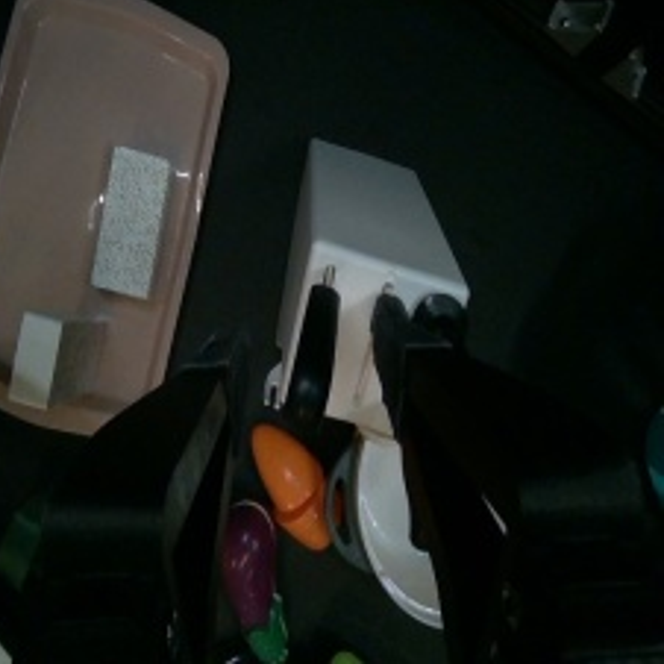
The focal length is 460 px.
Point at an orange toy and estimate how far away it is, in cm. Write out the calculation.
Position in the image: (280, 465)
Opposite edges: (267, 496), (322, 474)
Apparent size = √((322 − 267)² + (496 − 474)²) = 59 px
True size ≈ 3.6 cm
Depth = focal length × true size ÷ apparent size = 460 × 3.6 ÷ 59 = 28.1 cm
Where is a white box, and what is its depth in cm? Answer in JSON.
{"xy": [359, 242], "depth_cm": 20.5}
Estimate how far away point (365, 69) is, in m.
0.34
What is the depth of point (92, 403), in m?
0.31
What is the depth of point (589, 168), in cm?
35.3
